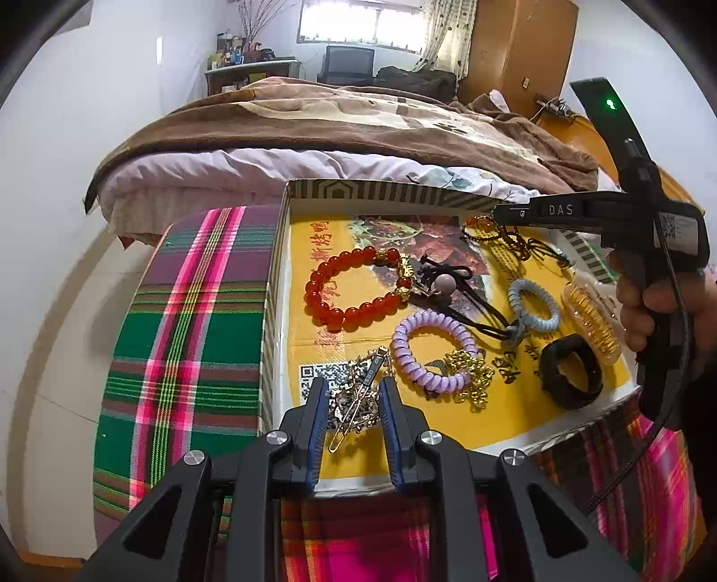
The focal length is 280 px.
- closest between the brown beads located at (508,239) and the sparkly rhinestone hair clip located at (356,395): The sparkly rhinestone hair clip.
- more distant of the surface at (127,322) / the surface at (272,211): The surface at (272,211).
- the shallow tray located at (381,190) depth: 235 millimetres.
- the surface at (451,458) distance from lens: 66 millimetres.
